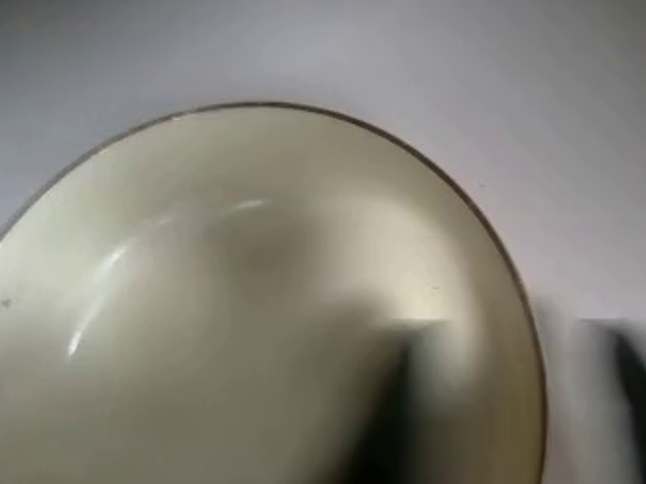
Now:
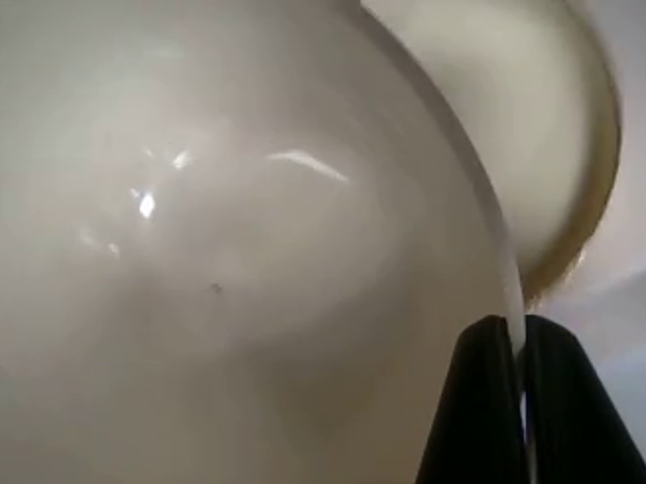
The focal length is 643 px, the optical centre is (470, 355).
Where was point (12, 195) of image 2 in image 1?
out of view
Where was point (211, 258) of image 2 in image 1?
out of view
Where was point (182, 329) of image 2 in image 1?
out of view
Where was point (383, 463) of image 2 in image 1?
out of view
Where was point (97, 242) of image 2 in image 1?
out of view
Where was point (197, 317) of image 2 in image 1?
out of view
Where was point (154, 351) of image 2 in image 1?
out of view
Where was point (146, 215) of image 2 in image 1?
out of view
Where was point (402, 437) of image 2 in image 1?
out of view
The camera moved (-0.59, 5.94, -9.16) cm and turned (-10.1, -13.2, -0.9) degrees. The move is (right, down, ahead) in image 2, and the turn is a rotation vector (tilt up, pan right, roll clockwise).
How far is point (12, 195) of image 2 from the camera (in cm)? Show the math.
Same point in image 1: out of view, so can't triangulate
Depth ≈ 17.7 cm
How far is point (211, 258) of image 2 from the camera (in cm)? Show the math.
Same point in image 1: out of view, so can't triangulate
Depth ≈ 20.2 cm
